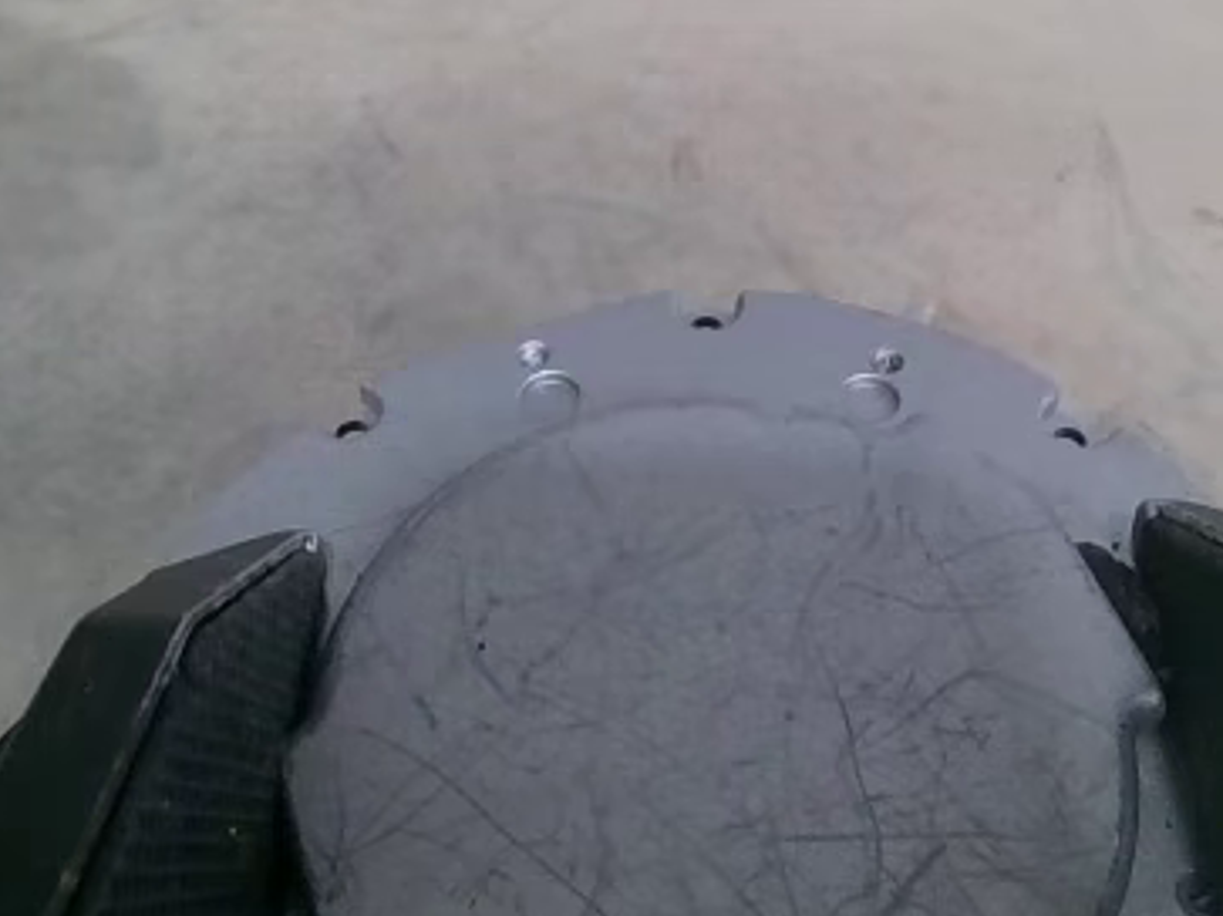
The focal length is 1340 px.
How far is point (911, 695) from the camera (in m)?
0.092
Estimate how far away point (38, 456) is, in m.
0.135
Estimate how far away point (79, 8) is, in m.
0.189
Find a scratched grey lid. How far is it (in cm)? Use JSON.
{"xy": [715, 796], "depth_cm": 8.7}
